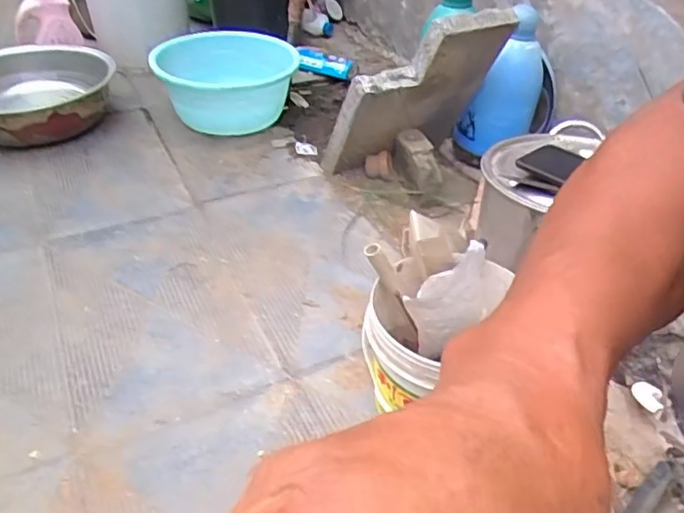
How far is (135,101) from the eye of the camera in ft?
4.987

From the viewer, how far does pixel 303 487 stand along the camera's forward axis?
11.6 cm

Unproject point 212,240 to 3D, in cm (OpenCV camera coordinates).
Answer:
(-23.6, -3.0, 110.1)

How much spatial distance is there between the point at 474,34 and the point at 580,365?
1.011 meters

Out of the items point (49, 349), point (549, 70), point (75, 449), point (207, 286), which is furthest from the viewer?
point (549, 70)

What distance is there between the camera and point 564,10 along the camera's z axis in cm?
122.6

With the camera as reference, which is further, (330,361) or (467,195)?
(467,195)

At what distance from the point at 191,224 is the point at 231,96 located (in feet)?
0.990

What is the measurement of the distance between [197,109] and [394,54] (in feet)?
2.492

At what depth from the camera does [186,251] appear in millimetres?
1067

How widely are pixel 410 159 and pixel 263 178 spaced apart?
30.9cm

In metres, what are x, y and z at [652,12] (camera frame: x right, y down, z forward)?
(0.573, -0.451, 1.112)

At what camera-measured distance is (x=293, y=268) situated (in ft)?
3.486

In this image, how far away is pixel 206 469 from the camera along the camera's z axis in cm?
74.8

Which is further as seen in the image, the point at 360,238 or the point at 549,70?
the point at 549,70

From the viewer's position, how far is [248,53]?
1428 millimetres

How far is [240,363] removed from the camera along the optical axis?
2.904 feet

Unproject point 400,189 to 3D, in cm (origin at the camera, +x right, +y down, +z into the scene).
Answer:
(12.4, -14.3, 128.2)

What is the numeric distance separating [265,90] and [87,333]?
0.649 metres

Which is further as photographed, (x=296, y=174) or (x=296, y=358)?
(x=296, y=174)

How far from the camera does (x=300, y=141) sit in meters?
1.397

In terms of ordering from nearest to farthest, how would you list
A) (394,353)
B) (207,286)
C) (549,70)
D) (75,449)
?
(394,353)
(75,449)
(207,286)
(549,70)

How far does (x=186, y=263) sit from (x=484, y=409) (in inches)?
36.88
